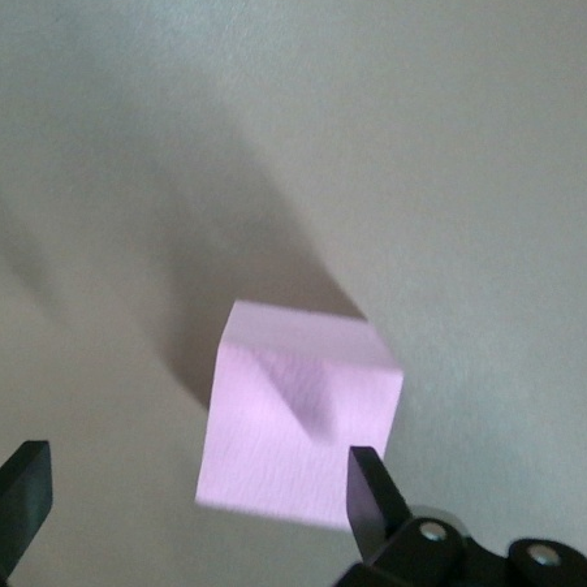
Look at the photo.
<question>Is the target, the small matte pink foam cube, left or right of where the fingers are?</question>
<answer>right</answer>
<question>In the picture from the camera on the wrist, what's the up/down difference between the small matte pink foam cube and the gripper's direction line in mm? Number only. Count up as positive.</question>
<answer>29</answer>
